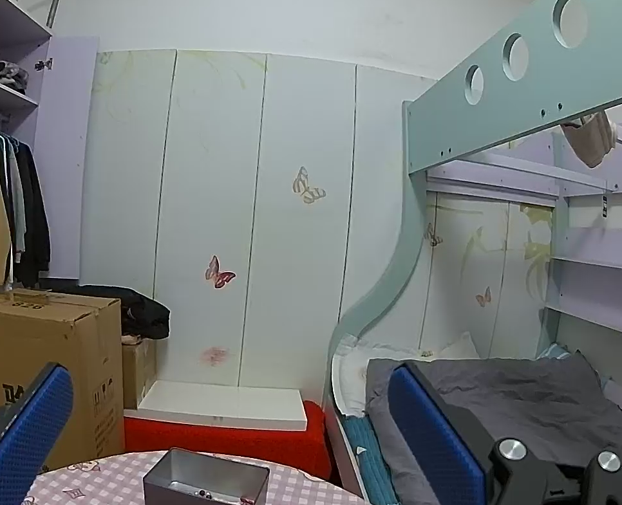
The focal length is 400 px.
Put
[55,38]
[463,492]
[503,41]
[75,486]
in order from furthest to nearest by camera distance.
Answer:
[55,38]
[503,41]
[75,486]
[463,492]

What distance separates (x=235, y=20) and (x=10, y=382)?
1.66m

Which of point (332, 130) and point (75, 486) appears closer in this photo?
point (75, 486)

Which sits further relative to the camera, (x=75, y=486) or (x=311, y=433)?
(x=311, y=433)

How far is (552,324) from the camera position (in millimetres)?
1757

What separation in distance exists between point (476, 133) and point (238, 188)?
945mm

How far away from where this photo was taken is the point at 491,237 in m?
1.72

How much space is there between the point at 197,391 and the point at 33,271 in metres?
0.83

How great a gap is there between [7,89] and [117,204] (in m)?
0.68

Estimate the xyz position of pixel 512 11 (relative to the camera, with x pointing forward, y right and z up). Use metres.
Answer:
(1.743, 1.216, 1.316)

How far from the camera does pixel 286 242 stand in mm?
1612

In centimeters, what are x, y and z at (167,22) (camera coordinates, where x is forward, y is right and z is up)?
(150.4, -59.8, 105.2)

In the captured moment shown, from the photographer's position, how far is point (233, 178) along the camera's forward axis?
1570 millimetres

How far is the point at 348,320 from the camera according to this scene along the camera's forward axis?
5.382 feet

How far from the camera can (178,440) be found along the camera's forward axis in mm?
1242

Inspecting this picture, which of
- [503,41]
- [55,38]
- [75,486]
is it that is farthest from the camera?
[55,38]

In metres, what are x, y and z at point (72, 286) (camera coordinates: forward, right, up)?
(1.430, -0.973, -0.145)

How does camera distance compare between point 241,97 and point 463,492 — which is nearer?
point 463,492

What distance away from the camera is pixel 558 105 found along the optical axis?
0.67 meters

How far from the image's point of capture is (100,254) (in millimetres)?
1511

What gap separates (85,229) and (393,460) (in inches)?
57.48

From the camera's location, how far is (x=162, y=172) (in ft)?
5.02

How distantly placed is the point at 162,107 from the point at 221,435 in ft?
4.32
